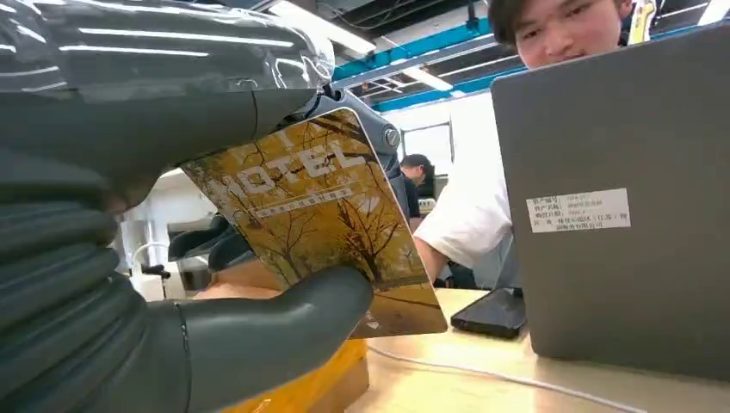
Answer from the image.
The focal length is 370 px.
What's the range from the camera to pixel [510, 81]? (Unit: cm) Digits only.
26.9

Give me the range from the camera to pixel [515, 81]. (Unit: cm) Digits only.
26.7

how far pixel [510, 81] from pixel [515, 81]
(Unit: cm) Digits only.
0.4

